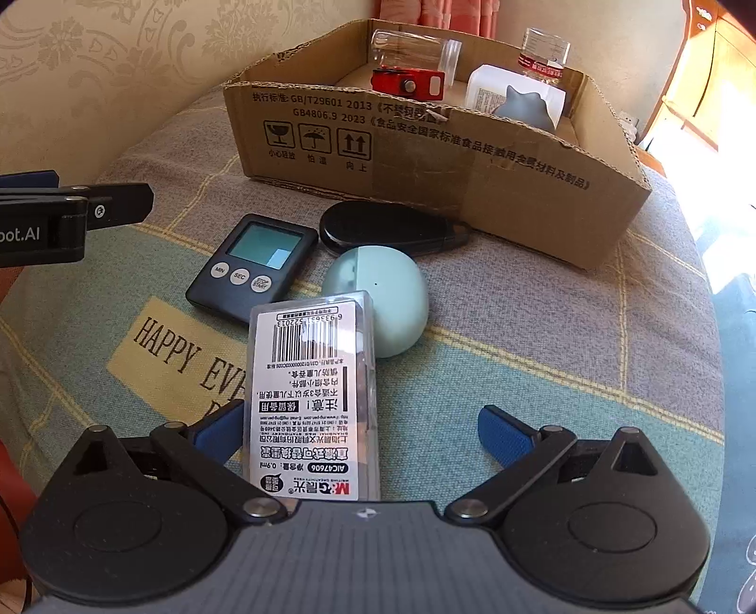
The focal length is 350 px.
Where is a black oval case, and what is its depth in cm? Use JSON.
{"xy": [382, 226], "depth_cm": 19.0}
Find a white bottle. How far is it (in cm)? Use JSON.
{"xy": [491, 89], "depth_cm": 23.2}
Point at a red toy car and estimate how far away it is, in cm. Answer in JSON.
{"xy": [408, 85], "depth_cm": 23.3}
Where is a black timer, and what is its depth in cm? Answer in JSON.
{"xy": [255, 264], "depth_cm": 18.1}
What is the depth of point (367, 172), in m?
0.192
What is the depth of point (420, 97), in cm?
24.8
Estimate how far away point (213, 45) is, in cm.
29.6
